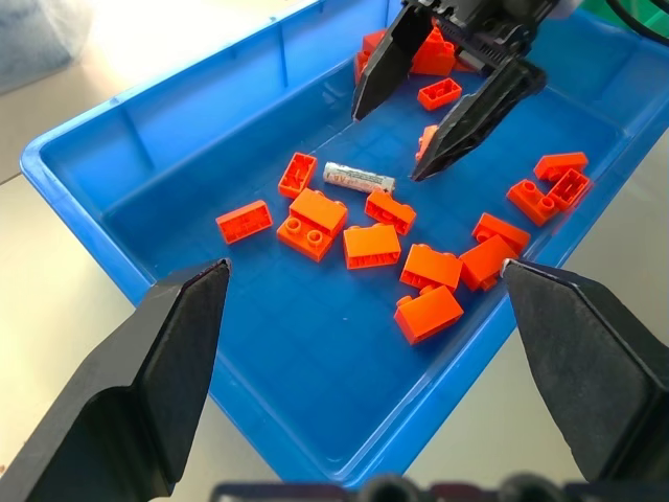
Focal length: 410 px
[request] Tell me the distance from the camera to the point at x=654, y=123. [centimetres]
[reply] 22.3
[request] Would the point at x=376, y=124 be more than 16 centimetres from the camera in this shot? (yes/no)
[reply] yes
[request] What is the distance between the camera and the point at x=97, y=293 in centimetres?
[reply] 21.4
